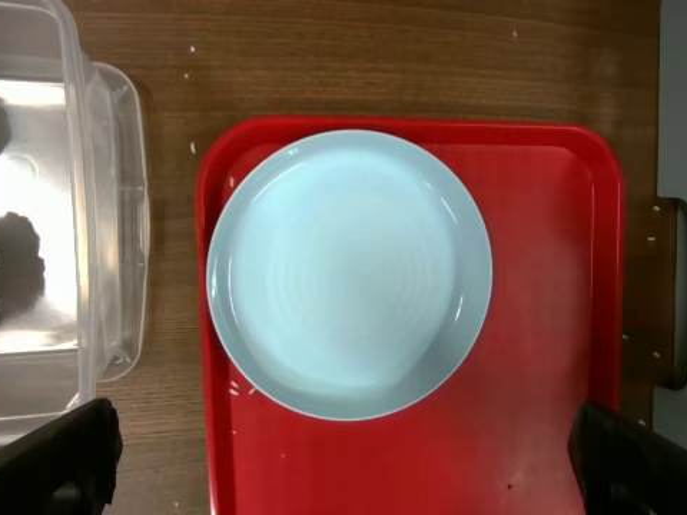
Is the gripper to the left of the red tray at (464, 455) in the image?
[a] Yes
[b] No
[a]
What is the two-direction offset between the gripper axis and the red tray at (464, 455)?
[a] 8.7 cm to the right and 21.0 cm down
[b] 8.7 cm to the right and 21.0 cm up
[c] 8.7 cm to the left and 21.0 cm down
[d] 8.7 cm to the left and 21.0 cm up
[a]
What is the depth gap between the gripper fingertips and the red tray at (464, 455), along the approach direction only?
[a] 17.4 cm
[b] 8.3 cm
[a]
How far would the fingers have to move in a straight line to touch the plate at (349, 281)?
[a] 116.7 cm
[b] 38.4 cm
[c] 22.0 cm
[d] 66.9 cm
[c]
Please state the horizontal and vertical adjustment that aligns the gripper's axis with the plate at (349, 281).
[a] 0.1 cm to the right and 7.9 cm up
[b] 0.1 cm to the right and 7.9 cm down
[b]
